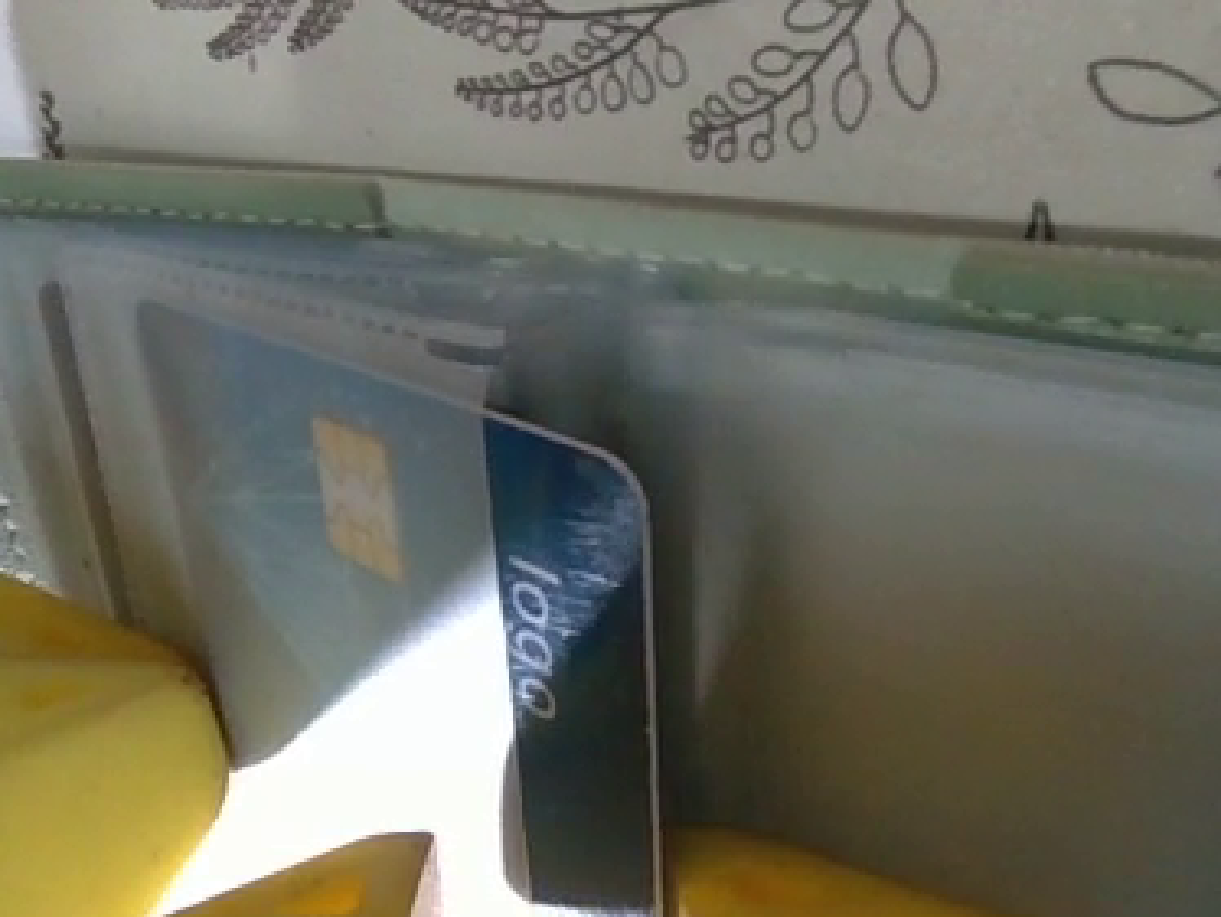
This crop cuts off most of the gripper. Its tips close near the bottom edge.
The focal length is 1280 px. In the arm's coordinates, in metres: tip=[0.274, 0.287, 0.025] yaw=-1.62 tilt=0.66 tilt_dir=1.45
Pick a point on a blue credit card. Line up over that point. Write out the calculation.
Blue credit card: pixel (579, 598)
Where the gripper would land: (568, 869)
Error right in the picture ≈ 0.002 m
Error up in the picture ≈ 0.024 m
Picture right, in the arm's axes = (cos(yaw), sin(yaw)) = (cos(-1.62), sin(-1.62)) = (-0.049, -0.999)
Picture up, in the arm's axes = (-sin(yaw), cos(yaw)) = (0.999, -0.049)
Move = error right × picture right + error up × picture up = 0.002 × (-0.049, -0.999) + 0.024 × (0.999, -0.049) = (0.024, -0.003) m
New position = tip + move = (0.274, 0.287) + (0.024, -0.003) = (0.298, 0.284) m
Distance to move = √(0.024² + (-0.003)²) = 0.024 m
Lined up to begin with (within 0.02 m)? 0.024 ≥ 0.02, so no
